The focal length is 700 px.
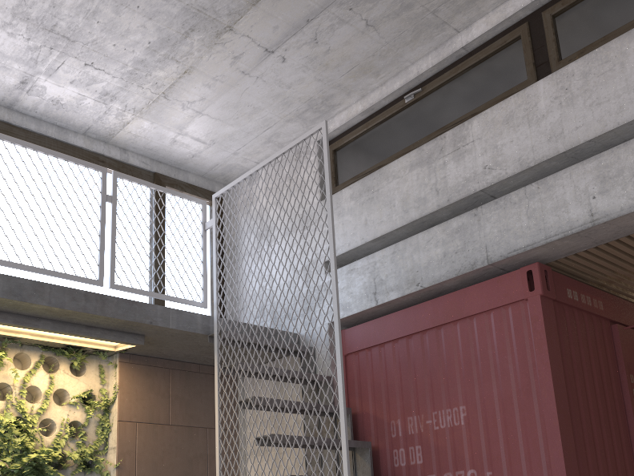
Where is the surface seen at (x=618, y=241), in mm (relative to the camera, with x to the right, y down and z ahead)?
(1956, 31, 4640)

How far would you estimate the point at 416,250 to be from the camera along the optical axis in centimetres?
536

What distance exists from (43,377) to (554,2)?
4657 millimetres

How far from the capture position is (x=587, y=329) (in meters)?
4.99

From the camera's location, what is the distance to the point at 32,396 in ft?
18.1

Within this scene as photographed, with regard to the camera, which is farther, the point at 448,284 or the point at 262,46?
the point at 262,46

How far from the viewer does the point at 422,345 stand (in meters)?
5.24

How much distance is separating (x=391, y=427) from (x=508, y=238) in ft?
5.47

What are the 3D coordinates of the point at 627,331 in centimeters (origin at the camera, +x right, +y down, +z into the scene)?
(236, 71, 533)

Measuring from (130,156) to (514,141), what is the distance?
3616 millimetres

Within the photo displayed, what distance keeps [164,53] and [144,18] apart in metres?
0.38

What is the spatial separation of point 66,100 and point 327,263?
2577 mm

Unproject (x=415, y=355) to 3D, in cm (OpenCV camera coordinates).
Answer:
(74, 89, 526)

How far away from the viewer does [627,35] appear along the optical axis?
14.9 feet

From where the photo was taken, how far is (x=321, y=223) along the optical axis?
6.28 m

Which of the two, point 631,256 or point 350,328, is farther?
point 350,328

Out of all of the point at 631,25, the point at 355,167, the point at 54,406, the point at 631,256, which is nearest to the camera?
the point at 631,25

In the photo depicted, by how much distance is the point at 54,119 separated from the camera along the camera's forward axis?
629cm

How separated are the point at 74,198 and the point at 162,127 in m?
1.01

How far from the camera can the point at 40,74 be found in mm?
5732

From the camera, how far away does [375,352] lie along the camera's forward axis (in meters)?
5.57

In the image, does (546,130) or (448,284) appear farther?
(448,284)

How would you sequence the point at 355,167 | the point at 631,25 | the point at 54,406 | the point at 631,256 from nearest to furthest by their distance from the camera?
the point at 631,25, the point at 631,256, the point at 54,406, the point at 355,167
